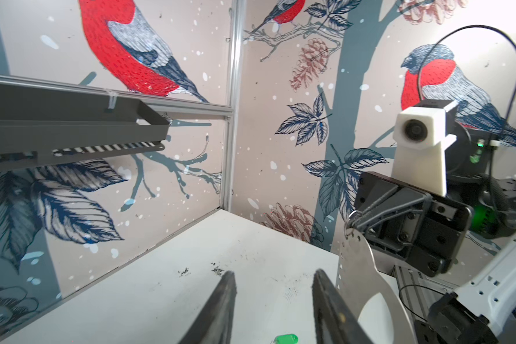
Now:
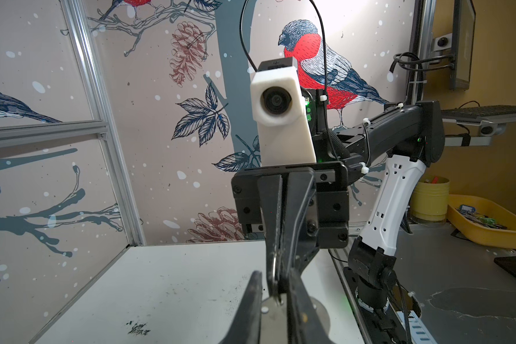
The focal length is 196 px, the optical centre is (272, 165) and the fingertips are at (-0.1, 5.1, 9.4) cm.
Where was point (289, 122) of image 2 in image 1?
[419, 149]
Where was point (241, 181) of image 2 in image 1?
[367, 177]
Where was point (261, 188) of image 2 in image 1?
[375, 186]
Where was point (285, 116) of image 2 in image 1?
[418, 144]
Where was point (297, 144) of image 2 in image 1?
[428, 172]
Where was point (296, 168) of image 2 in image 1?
[415, 188]
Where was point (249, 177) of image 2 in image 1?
[374, 177]
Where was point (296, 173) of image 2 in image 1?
[411, 189]
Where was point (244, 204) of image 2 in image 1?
[361, 195]
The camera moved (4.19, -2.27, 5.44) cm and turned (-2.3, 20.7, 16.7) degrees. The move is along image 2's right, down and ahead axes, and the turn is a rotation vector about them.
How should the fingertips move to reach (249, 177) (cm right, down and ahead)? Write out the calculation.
In image 1: (374, 177)
Lens distortion: small
Corrected for the turn = (374, 177) rotated by (2.3, -20.7, -16.7) degrees = (294, 151)
Parallax in x = 294 - 249 = 45 px
Pixels from centre = 294 - 272 = 22 px
Depth = (focal length * move right - pixels from centre * move ahead) / parallax = (196 * 4.19 - 22 * 5.44) / 45 = (821.24 - 119.68) / 45 = 701.56 / 45 = 15.6 cm
Right of the camera: about -1.8 cm
Down from the camera: about 0.8 cm
Offset = (right, down, depth) - fingertips = (-1.8, 0.8, 15.6) - (-0.1, 5.1, 9.4) = (-1.7, -4.3, 6.2) cm
Would the fingertips close on that exact spot? no
